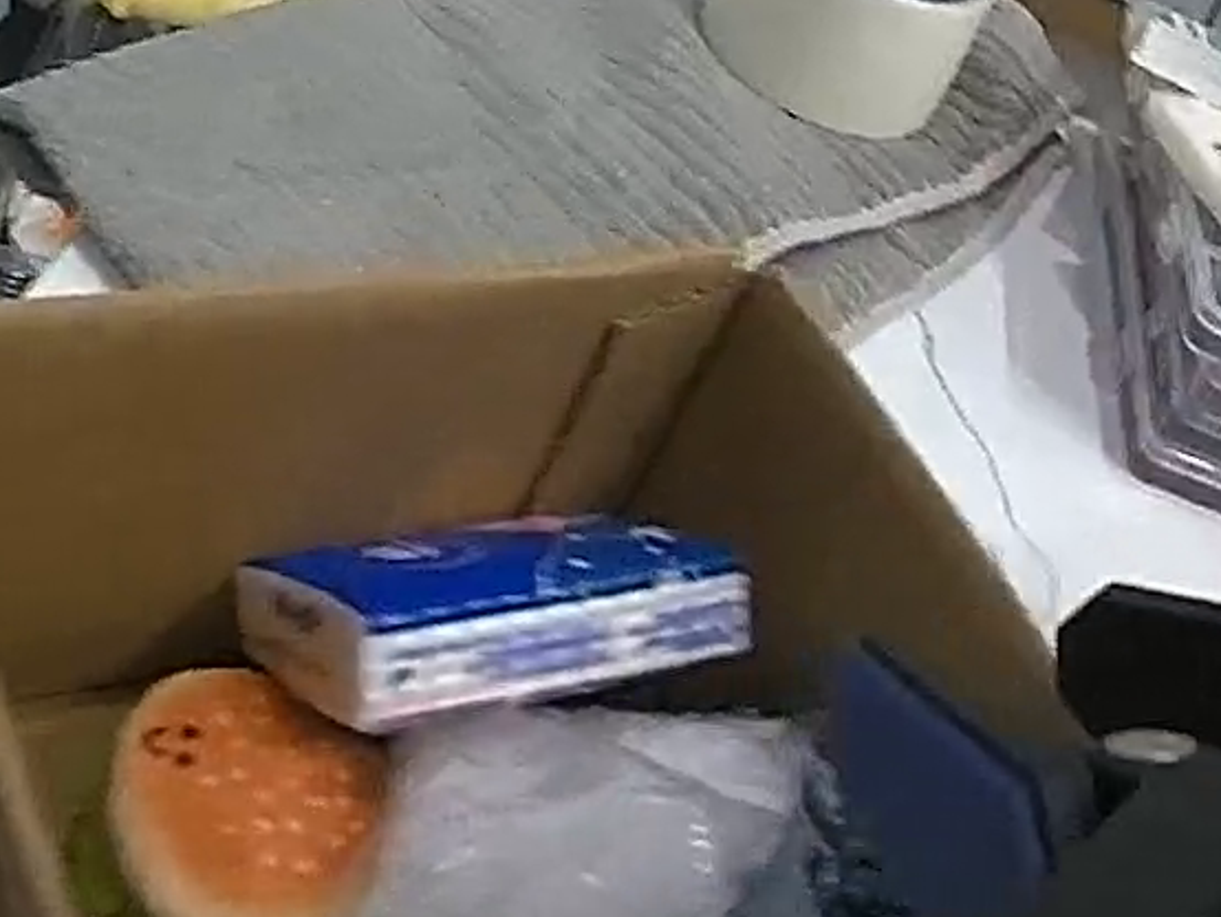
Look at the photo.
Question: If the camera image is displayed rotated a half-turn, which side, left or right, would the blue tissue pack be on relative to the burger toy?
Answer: Left.

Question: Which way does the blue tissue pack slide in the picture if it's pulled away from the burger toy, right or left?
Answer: Right.

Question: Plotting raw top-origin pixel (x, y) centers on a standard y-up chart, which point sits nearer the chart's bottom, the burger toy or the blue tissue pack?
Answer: The blue tissue pack.

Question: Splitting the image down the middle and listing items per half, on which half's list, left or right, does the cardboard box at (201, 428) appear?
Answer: Left.

